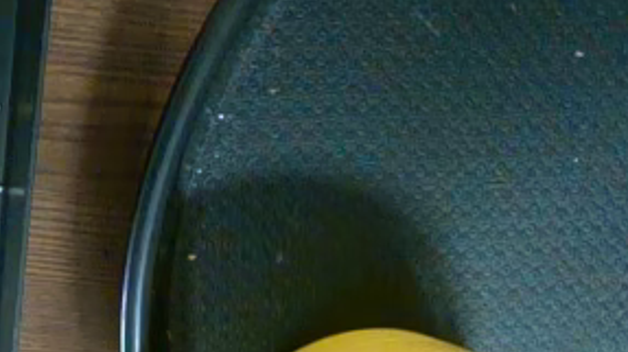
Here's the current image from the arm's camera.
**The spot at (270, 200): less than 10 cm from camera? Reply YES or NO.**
NO

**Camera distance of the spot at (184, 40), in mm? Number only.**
200

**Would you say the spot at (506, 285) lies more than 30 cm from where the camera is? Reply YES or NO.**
NO

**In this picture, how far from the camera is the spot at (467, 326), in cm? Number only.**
24.5

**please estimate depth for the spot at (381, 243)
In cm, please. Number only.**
22.9

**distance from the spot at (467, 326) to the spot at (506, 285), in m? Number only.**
0.018

